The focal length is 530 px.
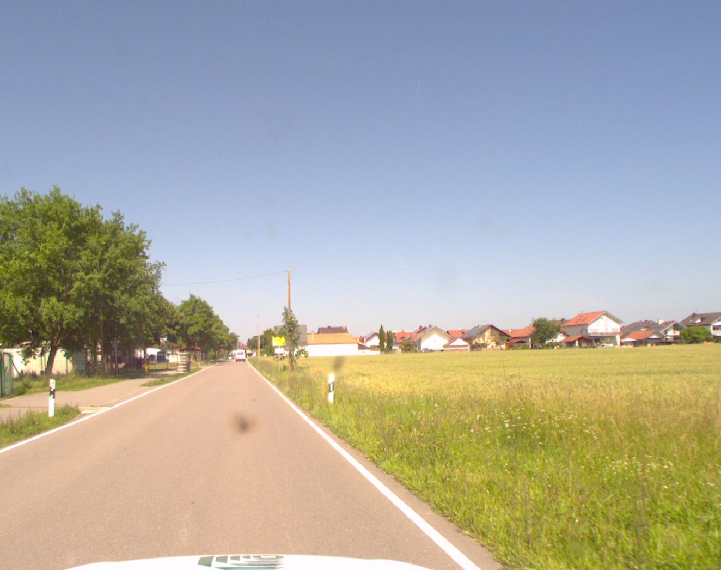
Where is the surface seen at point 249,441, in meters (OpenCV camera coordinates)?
(-2.01, 2.75, 9.07)

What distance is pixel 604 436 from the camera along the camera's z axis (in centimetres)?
771

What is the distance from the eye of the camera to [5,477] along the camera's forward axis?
225 inches

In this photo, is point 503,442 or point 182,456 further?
point 503,442

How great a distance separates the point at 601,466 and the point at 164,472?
513 cm

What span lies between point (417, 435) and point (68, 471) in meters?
4.98

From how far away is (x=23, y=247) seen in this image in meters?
29.5

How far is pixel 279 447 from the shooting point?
853 centimetres

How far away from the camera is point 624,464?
249 inches

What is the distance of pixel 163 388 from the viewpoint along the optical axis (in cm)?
2404

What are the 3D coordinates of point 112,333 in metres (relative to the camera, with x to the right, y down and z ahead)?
(-21.56, 3.91, 42.43)

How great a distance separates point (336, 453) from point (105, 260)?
29.7 metres

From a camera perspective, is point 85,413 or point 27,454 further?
point 85,413

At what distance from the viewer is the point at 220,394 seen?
20.5m

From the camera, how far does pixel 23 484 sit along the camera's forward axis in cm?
544

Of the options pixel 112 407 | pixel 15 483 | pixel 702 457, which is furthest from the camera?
pixel 112 407

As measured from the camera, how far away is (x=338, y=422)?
410 inches

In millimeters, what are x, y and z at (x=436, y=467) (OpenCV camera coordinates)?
(835, 2096, 6326)

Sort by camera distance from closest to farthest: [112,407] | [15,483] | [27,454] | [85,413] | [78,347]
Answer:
1. [15,483]
2. [27,454]
3. [85,413]
4. [112,407]
5. [78,347]

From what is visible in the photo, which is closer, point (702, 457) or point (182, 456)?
point (702, 457)

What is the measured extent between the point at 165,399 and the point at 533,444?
13.9m

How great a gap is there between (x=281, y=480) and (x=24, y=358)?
3855cm

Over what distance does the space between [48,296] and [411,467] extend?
1315 inches
